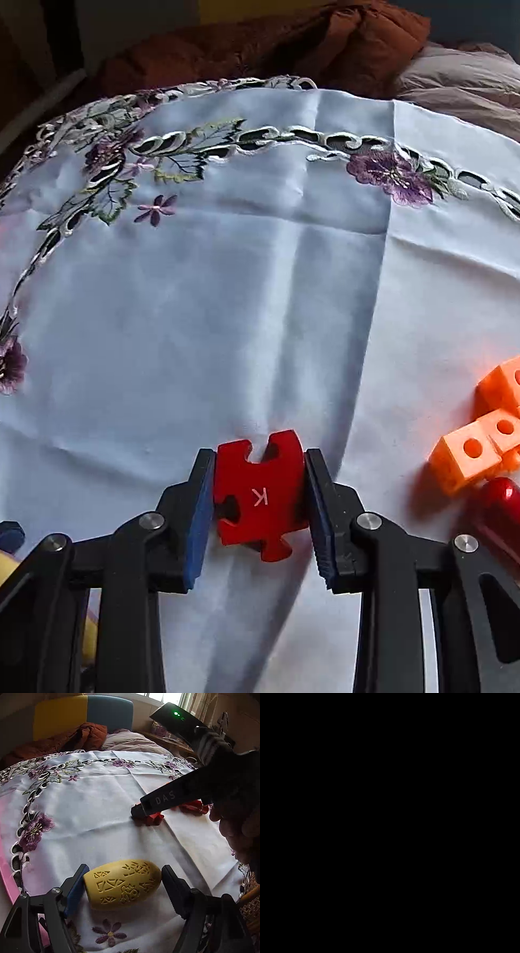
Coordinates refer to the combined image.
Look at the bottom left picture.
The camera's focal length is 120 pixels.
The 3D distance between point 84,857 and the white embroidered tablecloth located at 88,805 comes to 9 cm.
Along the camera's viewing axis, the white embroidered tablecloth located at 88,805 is 18 cm out.
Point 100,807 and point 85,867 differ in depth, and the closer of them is point 85,867.
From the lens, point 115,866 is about 10 cm away.
